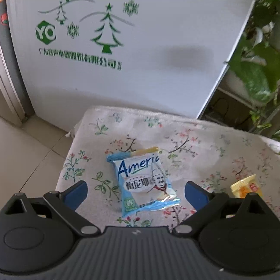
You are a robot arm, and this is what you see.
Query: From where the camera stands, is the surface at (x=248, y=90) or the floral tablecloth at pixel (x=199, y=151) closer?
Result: The surface at (x=248, y=90)
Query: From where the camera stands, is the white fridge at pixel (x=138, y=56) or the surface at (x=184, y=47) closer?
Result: The surface at (x=184, y=47)
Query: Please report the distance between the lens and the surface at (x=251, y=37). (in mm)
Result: 207 millimeters
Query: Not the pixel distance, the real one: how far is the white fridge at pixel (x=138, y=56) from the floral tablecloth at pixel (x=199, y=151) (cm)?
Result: 17.5 centimeters
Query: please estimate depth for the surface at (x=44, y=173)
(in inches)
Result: 17.7 inches
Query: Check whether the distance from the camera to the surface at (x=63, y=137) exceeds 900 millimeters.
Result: No
